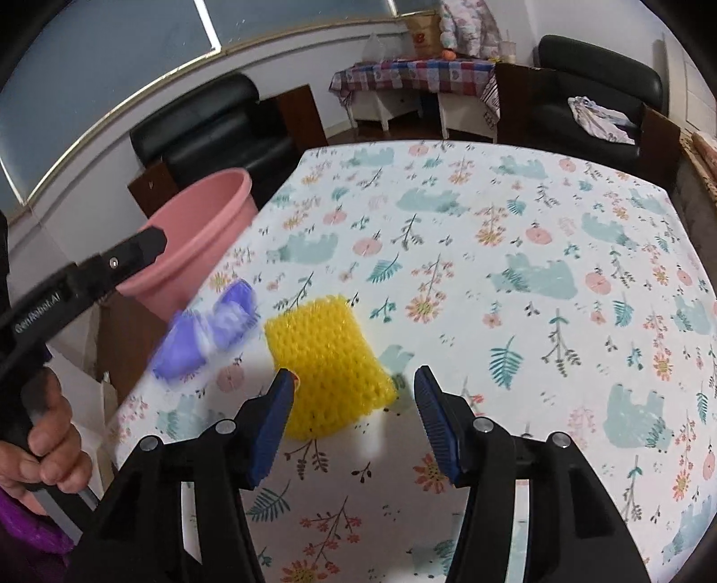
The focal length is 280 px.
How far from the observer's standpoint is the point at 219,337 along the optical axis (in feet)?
0.55

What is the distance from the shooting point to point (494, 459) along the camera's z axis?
59 millimetres

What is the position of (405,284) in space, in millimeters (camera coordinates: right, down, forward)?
(33, -14, 182)

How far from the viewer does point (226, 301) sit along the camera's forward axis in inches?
7.02

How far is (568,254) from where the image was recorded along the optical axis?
0.16m

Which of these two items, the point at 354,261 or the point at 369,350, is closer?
the point at 369,350

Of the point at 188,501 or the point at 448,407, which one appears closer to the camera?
the point at 448,407

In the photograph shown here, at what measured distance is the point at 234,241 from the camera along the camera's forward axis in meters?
0.26

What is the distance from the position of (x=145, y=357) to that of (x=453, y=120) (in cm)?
199.2

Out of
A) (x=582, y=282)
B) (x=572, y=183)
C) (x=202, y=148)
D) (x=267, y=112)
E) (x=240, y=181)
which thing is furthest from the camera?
(x=202, y=148)

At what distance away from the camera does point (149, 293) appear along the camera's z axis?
226 millimetres

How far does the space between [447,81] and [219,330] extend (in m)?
1.61

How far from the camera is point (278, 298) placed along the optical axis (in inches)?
7.96

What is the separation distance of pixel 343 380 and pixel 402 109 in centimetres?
220.3

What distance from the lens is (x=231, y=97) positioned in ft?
3.71

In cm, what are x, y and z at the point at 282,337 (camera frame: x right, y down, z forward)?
(-4.6, 2.1, 16.5)

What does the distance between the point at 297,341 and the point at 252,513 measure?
4.11 inches

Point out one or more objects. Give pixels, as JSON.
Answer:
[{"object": "yellow foam net", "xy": [329, 363]}]
